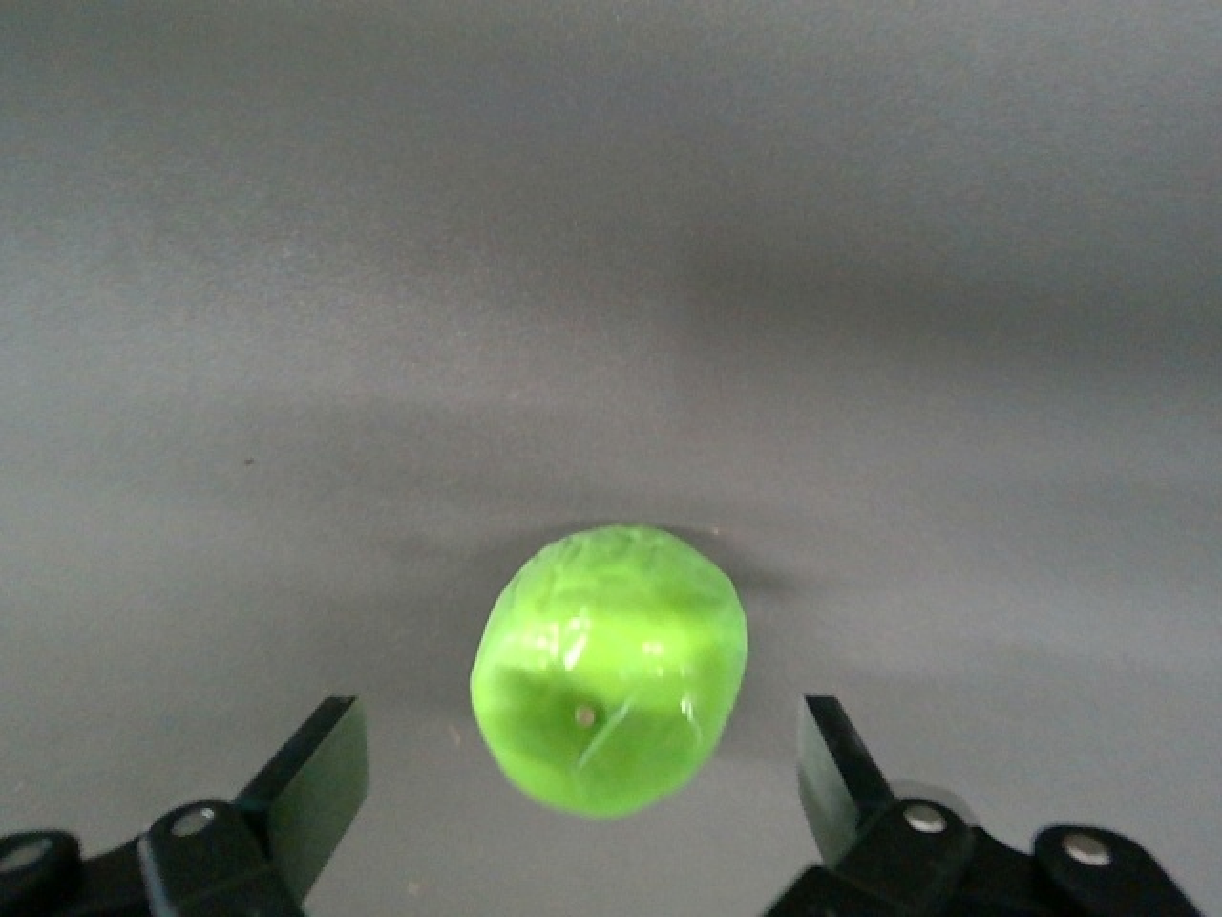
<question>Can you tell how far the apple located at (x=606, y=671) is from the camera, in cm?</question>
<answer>about 16.6cm</answer>
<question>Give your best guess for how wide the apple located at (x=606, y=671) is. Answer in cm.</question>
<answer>about 6.6cm</answer>
